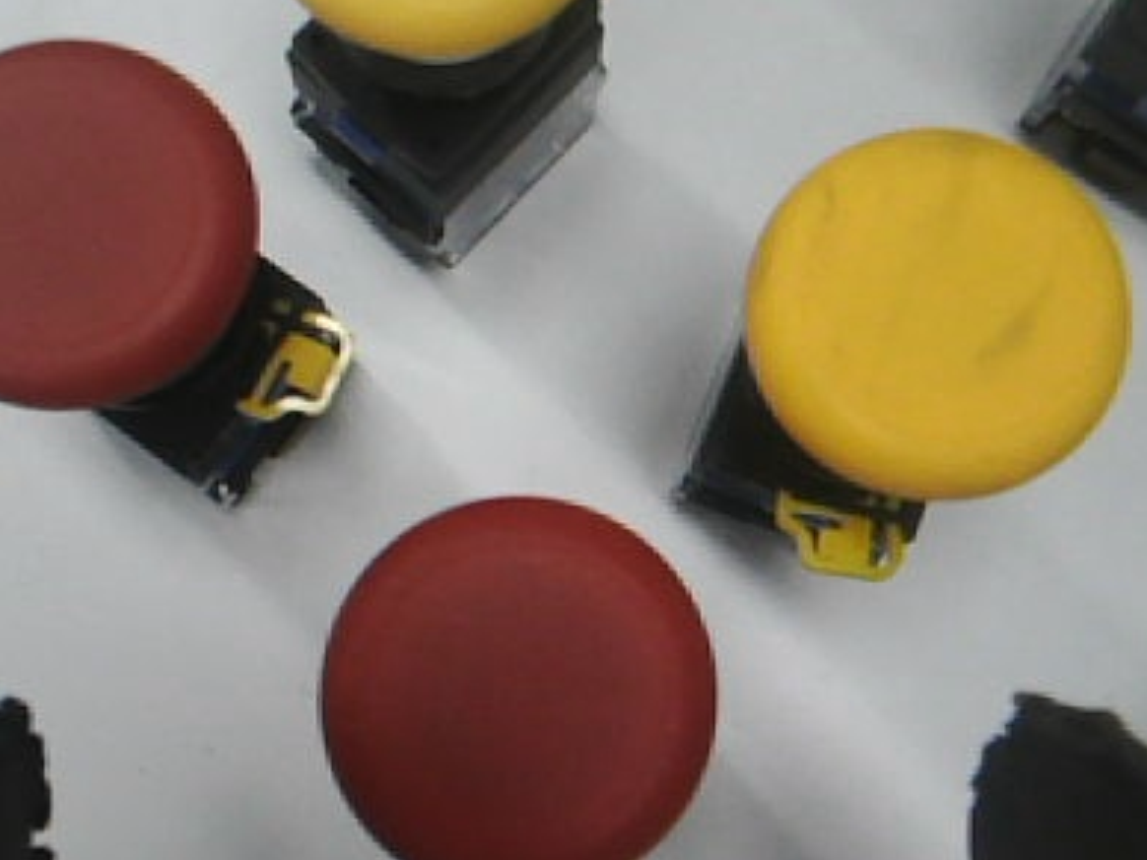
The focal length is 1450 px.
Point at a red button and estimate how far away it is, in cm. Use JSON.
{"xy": [521, 660], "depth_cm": 13.8}
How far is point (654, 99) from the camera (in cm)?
22.6
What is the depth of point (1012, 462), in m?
0.14
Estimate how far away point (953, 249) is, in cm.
14.5
